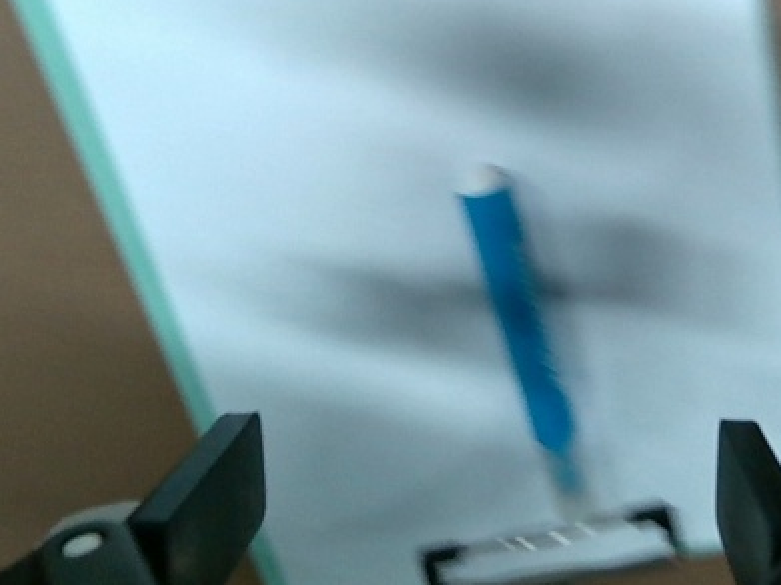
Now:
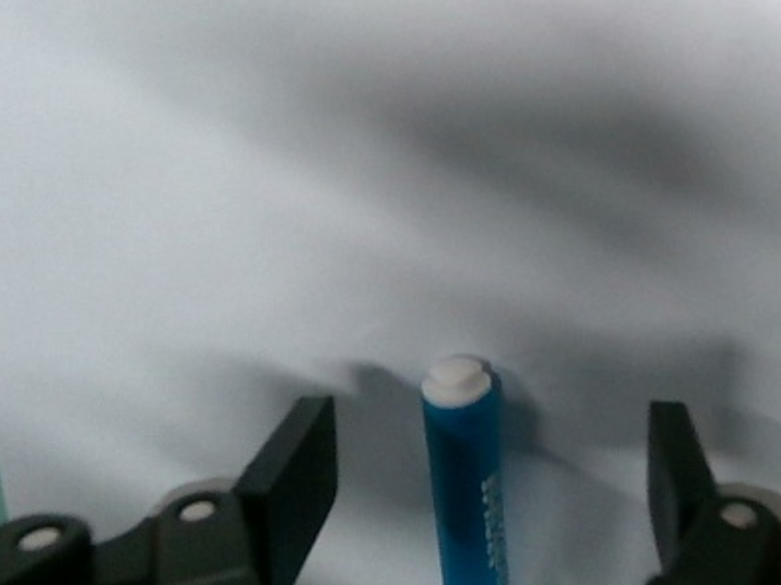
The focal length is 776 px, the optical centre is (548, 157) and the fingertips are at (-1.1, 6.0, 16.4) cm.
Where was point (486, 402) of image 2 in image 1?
[504, 190]
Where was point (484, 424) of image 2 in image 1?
[507, 204]
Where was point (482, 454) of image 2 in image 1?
[510, 225]
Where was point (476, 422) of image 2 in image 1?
[500, 203]
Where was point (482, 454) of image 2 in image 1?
[510, 225]
